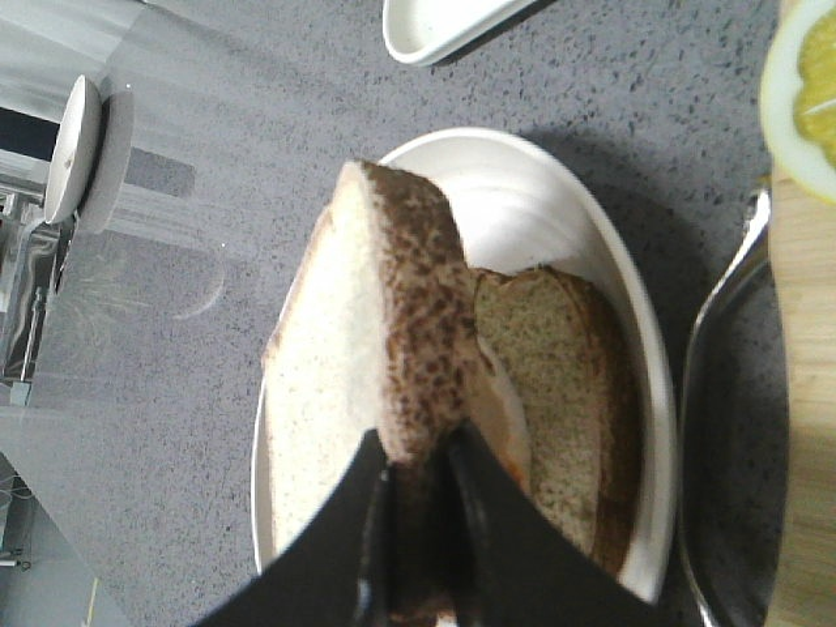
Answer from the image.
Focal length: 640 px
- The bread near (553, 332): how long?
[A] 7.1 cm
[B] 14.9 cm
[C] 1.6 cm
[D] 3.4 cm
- A
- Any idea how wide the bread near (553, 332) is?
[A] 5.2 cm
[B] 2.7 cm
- B
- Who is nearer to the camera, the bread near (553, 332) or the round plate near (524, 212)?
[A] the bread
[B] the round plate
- A
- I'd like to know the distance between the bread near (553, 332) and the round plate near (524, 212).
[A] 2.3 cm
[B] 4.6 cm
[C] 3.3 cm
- B
